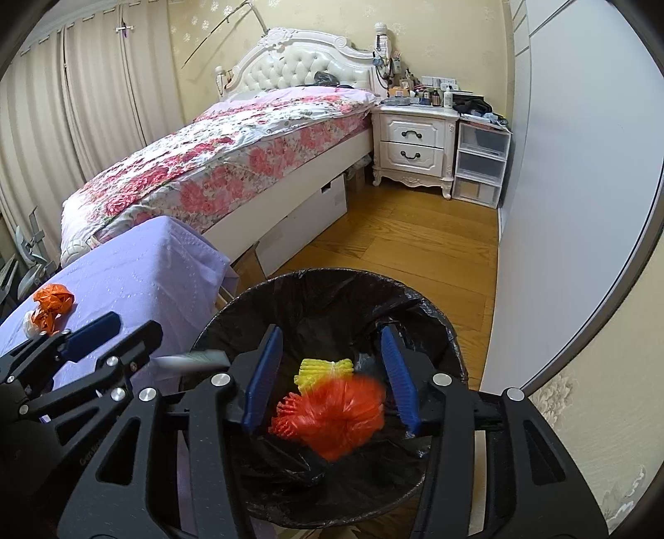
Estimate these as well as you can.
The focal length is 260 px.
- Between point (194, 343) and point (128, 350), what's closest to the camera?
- Point (128, 350).
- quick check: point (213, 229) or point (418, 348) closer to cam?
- Point (418, 348).
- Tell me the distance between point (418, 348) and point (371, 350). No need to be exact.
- 71 millimetres.
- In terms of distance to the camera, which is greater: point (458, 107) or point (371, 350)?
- Point (458, 107).
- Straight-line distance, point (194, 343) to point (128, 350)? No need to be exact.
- 152 millimetres.
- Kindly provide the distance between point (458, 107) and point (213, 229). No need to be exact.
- 1439 millimetres.
